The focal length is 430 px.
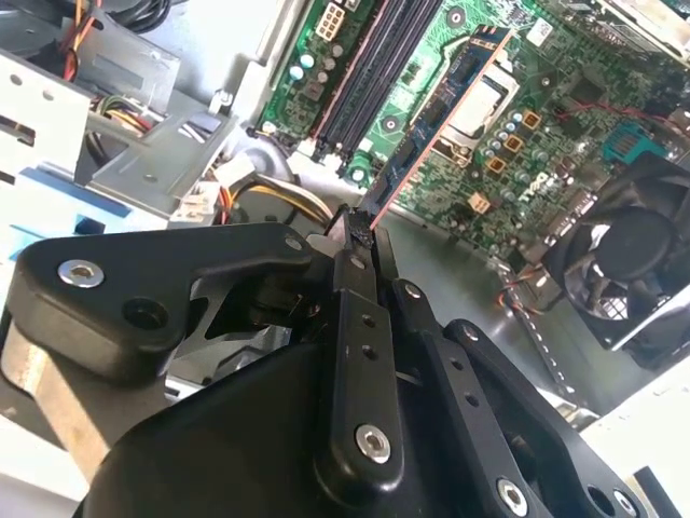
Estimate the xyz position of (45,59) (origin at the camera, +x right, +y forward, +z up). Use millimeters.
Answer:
(-153, 217, 102)

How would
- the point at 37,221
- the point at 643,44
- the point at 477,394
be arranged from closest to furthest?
1. the point at 477,394
2. the point at 37,221
3. the point at 643,44

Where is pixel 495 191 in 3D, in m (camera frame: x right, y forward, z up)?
(0.116, 0.327, 0.051)

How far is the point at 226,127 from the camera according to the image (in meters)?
0.270

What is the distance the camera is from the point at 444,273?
0.300 metres

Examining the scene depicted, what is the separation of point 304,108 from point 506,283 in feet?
0.657

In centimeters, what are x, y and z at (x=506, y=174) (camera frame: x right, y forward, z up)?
(12.2, 31.9, 6.3)

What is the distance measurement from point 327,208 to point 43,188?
195mm

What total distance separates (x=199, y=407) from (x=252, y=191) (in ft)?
0.933

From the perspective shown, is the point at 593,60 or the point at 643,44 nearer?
the point at 643,44

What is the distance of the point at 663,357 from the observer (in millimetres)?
216

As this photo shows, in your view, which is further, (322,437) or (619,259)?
(619,259)

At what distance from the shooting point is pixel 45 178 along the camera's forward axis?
0.514ft

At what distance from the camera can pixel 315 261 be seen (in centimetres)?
11.7

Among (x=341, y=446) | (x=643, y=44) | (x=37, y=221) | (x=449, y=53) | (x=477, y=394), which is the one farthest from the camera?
(x=449, y=53)

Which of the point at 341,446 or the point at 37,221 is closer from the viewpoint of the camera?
the point at 341,446

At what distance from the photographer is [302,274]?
0.110m

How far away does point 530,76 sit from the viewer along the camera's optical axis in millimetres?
282

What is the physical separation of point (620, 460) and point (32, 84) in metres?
0.692

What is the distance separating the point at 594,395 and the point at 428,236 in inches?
6.21

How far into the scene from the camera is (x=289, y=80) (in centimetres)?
28.2

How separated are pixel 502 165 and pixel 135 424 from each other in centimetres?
30.0

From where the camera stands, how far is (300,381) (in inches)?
3.05
